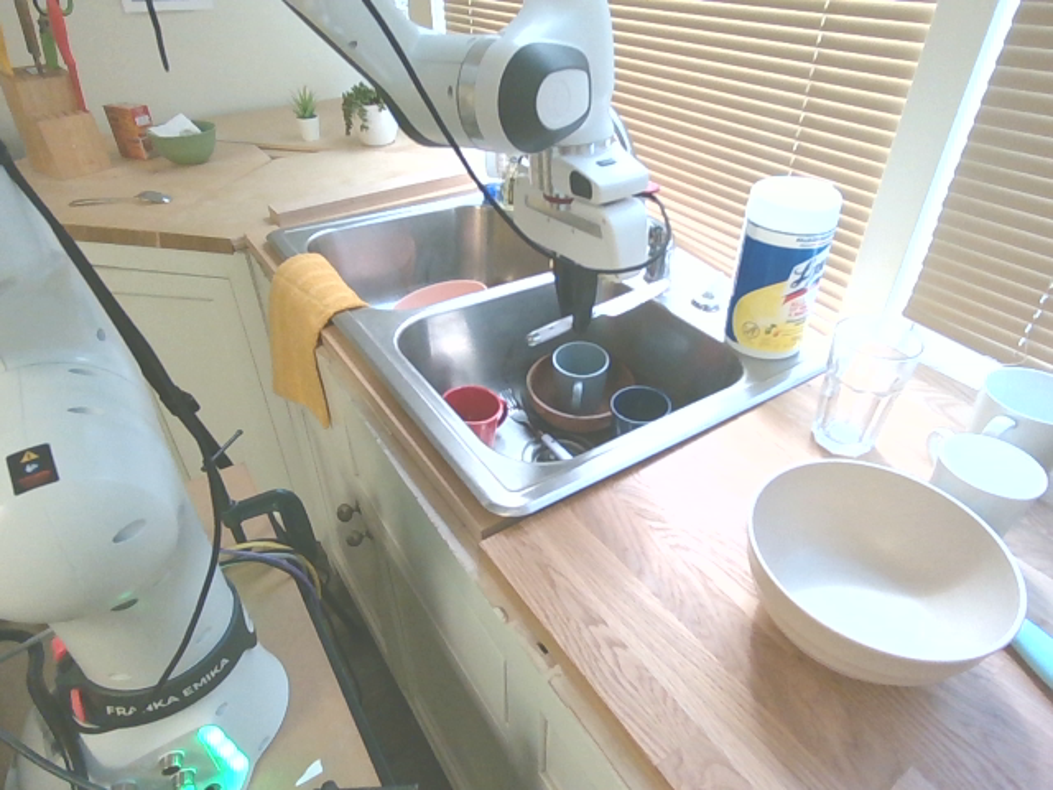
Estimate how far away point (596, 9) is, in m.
0.56
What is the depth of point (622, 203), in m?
0.61
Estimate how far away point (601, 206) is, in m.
0.61
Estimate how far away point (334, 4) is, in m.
0.47
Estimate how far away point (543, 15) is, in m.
0.53
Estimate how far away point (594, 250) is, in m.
0.65
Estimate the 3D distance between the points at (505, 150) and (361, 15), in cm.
14.9
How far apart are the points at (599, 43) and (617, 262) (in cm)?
19.0
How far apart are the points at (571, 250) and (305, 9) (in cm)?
33.4
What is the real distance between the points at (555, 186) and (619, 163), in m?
0.07
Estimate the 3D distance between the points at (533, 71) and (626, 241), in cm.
17.6
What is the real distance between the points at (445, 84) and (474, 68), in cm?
3.4
